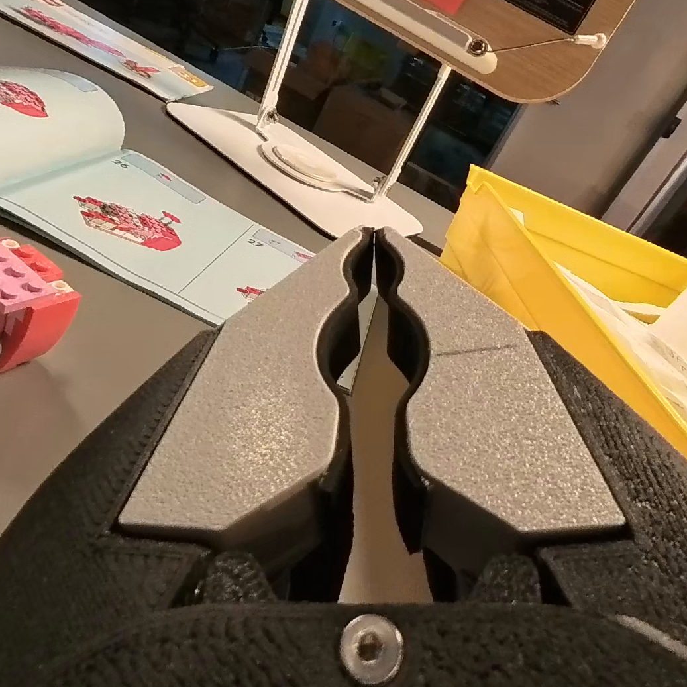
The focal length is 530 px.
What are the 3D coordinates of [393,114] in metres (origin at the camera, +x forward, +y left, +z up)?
(2.830, -0.294, 1.298)

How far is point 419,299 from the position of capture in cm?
10.4

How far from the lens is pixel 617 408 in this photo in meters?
0.08

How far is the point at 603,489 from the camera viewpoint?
0.07m

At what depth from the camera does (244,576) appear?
0.209 ft

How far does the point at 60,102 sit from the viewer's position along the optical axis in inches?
11.58

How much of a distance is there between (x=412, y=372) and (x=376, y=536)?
119 mm

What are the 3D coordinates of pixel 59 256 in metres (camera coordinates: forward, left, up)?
(0.247, 0.126, 0.042)

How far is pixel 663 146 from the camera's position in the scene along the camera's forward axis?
11.373ft

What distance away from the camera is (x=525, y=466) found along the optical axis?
7.3 centimetres

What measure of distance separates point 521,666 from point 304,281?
7.6cm

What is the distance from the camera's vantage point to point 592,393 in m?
0.08

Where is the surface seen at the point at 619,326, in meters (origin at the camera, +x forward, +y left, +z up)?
(0.239, -0.129, 0.010)

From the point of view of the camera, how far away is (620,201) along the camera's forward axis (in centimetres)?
367.3
